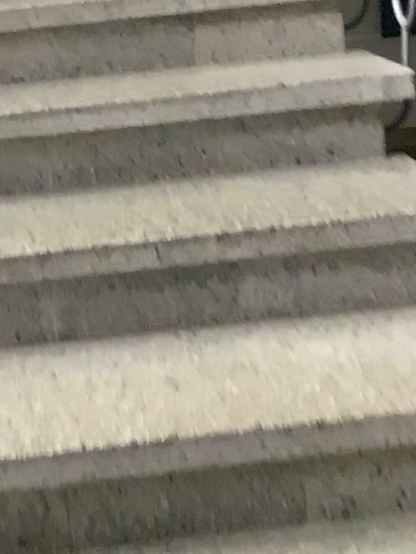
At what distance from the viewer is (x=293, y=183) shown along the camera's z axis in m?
1.74

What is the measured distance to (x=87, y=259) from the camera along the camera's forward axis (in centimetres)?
153

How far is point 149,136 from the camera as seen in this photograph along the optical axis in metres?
1.80

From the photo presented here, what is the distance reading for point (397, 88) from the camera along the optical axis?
1848mm

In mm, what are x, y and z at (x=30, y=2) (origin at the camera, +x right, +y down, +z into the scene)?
(-357, -553, 1990)

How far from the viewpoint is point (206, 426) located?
1324 millimetres

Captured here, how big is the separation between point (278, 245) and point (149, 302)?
0.21 meters

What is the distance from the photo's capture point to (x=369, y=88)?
1.81 metres

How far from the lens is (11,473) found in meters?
1.28

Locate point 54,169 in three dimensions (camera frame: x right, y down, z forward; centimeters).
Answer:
(-27, -19, 179)

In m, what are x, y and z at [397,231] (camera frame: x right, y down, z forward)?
(0.28, -0.07, 1.56)

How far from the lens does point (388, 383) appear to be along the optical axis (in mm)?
1416

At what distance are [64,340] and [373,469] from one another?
50cm

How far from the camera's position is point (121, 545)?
1356mm
